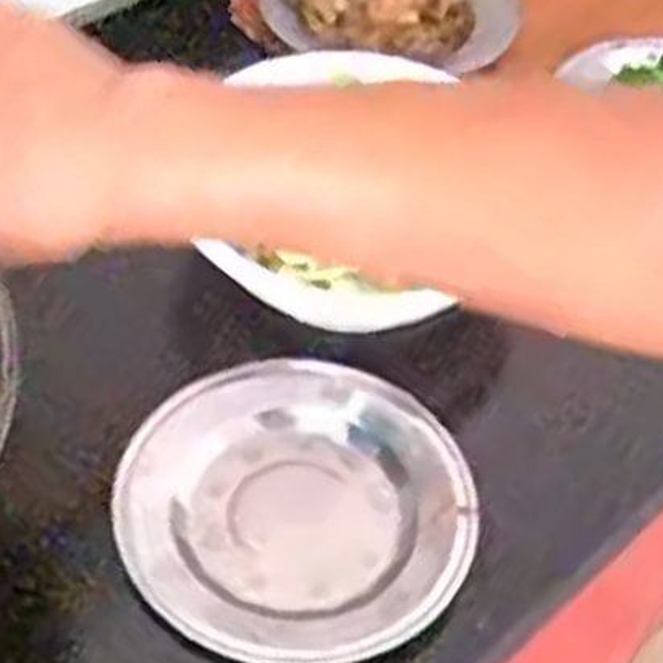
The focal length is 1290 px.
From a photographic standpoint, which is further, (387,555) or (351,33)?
(351,33)

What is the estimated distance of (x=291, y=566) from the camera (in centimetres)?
75.5

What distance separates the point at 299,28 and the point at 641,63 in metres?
0.286

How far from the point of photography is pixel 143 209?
0.408 metres

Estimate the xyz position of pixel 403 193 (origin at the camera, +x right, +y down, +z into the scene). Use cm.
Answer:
(2.2, -4.2, 39.0)

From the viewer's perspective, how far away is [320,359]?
2.737 feet

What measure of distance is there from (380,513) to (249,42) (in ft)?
1.671

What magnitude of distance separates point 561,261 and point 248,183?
0.099 meters

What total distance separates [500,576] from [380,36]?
497 mm

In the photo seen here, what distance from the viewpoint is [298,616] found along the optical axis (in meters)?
0.723

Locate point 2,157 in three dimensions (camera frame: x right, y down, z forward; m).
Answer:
(-0.102, -0.054, 0.404)

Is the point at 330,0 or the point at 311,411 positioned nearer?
the point at 311,411

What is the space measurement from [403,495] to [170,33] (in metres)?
0.529

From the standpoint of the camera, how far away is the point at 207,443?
790 mm

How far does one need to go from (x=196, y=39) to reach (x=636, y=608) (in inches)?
35.35

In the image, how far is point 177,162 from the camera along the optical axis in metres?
0.400

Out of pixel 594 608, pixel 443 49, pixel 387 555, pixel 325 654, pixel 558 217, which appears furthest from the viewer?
pixel 594 608

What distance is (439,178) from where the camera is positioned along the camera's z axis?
15.12 inches

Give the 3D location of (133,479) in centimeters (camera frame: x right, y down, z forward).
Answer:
(-11.6, 8.6, 75.8)

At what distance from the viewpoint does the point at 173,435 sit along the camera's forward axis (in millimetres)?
790

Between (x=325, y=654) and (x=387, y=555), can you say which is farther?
(x=387, y=555)

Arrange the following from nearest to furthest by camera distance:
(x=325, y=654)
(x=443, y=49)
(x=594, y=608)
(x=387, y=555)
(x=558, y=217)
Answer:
(x=558, y=217) < (x=325, y=654) < (x=387, y=555) < (x=443, y=49) < (x=594, y=608)

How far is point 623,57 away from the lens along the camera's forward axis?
106.5 cm
